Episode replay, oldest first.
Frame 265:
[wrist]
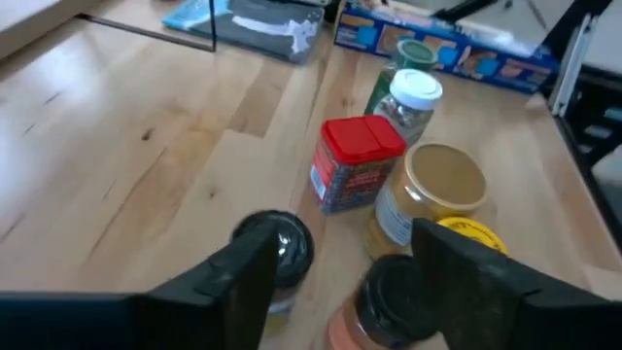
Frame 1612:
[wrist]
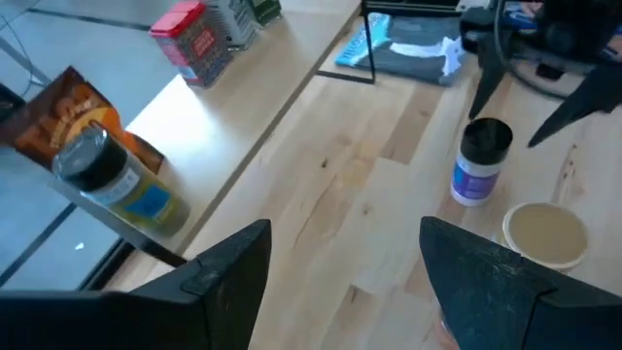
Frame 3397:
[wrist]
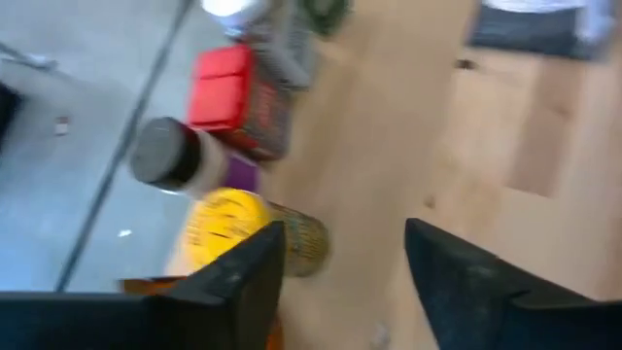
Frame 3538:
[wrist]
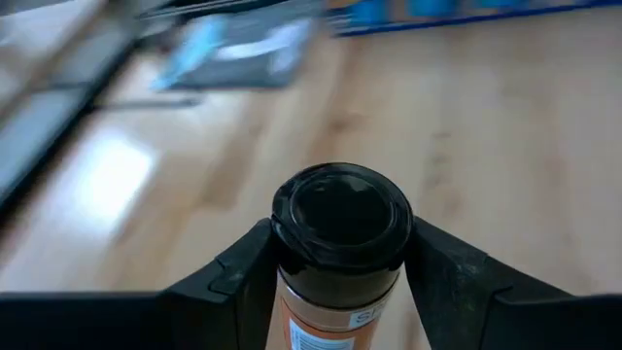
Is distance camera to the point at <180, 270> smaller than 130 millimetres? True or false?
false
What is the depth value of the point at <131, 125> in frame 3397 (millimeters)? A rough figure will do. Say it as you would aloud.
one thousand eight hundred seventeen millimetres
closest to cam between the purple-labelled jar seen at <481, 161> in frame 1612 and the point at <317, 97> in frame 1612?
the purple-labelled jar seen at <481, 161> in frame 1612
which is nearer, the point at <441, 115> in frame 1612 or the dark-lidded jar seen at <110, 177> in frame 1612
the dark-lidded jar seen at <110, 177> in frame 1612
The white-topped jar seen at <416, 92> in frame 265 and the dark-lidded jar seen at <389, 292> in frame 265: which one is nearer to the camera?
the dark-lidded jar
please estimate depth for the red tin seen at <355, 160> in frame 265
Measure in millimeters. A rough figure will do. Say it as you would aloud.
two hundred forty-eight millimetres
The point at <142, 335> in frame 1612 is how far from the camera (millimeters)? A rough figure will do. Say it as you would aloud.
forty-five millimetres
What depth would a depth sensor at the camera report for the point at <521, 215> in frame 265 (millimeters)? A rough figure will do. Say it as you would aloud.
three hundred fifty millimetres
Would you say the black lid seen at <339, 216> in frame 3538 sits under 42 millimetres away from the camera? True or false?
false
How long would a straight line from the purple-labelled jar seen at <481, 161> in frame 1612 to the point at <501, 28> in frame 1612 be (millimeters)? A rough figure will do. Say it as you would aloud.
one hundred twenty-six millimetres
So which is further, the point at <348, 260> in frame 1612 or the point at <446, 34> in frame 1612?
the point at <446, 34> in frame 1612
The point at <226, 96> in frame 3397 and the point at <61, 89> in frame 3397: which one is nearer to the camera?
the point at <226, 96> in frame 3397
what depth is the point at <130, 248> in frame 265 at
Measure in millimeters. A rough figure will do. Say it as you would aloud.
two hundred fifty-two millimetres
